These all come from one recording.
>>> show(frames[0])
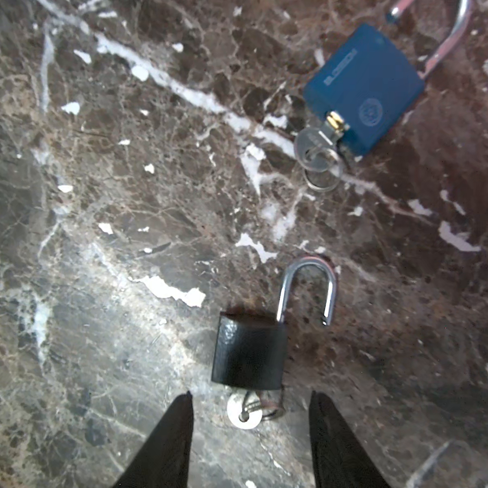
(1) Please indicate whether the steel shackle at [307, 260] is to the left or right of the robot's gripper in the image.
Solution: right
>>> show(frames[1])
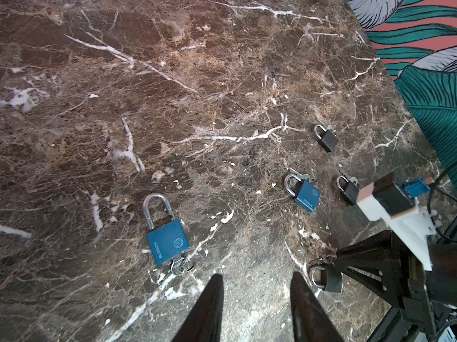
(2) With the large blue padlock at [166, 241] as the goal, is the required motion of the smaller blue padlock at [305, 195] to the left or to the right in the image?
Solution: left
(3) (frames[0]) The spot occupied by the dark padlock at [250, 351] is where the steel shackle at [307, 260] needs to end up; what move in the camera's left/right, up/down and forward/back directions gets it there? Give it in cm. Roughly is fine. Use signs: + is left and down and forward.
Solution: 3, 4, -1
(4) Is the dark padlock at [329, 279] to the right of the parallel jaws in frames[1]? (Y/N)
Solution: Y.
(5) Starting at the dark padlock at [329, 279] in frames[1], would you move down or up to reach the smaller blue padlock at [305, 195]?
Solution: up
